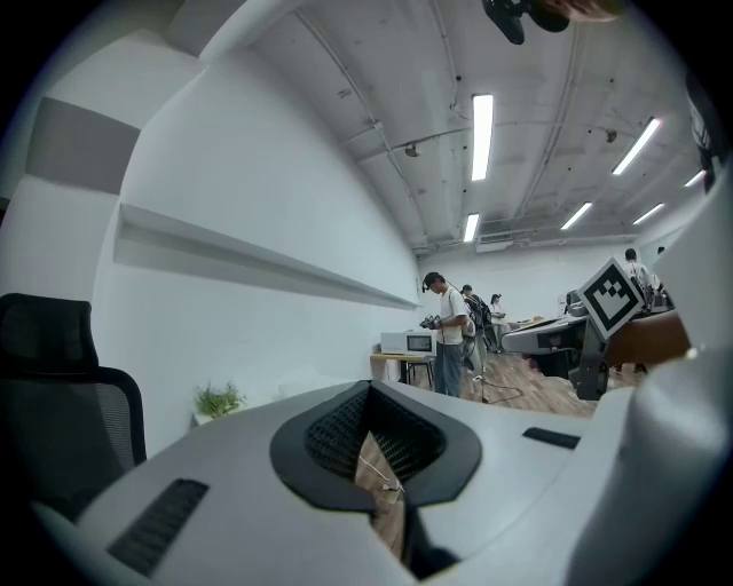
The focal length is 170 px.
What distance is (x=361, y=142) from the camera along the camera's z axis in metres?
1.644

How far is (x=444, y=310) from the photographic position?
1.737 meters

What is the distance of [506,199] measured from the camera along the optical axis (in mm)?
2949

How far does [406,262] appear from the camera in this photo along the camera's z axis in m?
3.724

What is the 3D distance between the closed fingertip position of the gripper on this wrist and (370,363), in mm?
1945

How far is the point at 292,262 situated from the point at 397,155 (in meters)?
2.280

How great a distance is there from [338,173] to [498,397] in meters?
3.237

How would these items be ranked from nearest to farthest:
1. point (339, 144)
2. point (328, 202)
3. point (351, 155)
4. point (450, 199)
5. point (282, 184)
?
point (282, 184), point (328, 202), point (339, 144), point (351, 155), point (450, 199)

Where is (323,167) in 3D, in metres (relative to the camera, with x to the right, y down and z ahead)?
(-0.354, -1.060, 1.236)

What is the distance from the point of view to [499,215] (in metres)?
3.558

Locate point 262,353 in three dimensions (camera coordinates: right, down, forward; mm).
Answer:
(-542, 314, 805)

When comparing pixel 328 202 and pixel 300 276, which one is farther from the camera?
pixel 328 202

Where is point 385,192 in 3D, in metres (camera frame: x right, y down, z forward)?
(0.330, -1.704, 2.651)

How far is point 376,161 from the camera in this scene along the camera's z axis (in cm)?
200.4

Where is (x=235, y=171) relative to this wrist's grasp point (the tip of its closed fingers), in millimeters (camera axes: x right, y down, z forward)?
(-605, -617, 467)

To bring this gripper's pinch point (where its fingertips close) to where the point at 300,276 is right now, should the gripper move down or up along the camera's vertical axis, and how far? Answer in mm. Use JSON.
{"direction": "up", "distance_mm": 172}

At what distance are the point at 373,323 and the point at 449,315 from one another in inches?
35.70

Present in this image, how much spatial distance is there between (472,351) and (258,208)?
2.222 meters

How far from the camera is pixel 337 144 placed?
1510mm

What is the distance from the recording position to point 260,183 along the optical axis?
70.8 centimetres

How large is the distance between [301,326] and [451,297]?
4.809 feet

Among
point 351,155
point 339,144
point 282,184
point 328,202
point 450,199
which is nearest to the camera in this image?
point 282,184

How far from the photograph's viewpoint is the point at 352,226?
1.576 m

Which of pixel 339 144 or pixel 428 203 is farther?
pixel 428 203

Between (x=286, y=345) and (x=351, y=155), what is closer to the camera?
(x=286, y=345)

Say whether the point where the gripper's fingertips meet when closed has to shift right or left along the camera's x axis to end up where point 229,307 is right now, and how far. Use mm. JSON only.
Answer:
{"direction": "left", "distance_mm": 645}

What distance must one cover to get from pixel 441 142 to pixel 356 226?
1782 mm
